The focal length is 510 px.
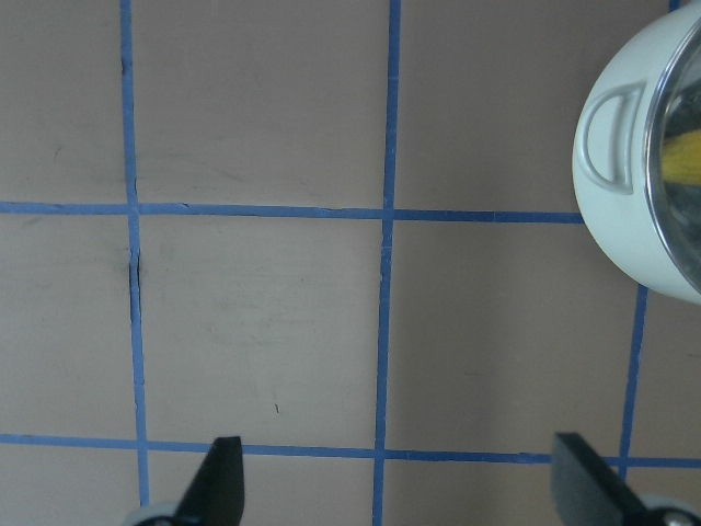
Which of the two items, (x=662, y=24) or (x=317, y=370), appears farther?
(x=317, y=370)

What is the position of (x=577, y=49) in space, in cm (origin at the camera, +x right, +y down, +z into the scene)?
(19.6, -18.7, 44.5)

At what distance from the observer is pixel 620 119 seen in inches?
13.88

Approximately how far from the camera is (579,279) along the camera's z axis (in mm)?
474

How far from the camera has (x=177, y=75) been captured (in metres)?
0.461

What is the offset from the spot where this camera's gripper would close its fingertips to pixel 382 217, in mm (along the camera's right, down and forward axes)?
(14, -100, 312)

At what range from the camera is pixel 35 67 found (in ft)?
1.522

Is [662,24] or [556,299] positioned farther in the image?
[556,299]

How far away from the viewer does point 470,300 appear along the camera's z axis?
1.577 ft

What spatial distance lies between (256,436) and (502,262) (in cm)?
29.6

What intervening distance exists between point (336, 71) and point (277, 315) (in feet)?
0.762

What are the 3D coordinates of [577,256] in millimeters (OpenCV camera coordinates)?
(207, -5, 471)

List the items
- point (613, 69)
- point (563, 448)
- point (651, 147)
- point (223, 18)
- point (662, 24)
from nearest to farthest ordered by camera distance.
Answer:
point (563, 448)
point (651, 147)
point (662, 24)
point (613, 69)
point (223, 18)

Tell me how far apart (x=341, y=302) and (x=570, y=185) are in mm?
237

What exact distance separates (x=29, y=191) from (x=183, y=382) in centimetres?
23.5

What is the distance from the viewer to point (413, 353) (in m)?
0.490

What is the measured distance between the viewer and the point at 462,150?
0.461m

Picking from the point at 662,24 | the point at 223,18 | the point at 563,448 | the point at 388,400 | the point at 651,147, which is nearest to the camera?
the point at 563,448

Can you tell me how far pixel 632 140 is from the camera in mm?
340

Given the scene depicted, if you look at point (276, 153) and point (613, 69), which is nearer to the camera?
point (613, 69)

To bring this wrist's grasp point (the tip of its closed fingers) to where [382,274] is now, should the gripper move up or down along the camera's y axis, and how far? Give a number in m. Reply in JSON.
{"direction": "up", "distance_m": 0.047}

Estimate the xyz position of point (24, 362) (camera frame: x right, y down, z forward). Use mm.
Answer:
(-331, 100, 506)

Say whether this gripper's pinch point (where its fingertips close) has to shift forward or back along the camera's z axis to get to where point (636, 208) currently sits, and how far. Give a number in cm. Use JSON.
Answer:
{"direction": "forward", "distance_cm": 18.9}

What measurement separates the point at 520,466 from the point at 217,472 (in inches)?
17.83

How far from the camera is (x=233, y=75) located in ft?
1.505

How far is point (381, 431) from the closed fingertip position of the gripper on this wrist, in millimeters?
359

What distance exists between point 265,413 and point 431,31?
392 mm
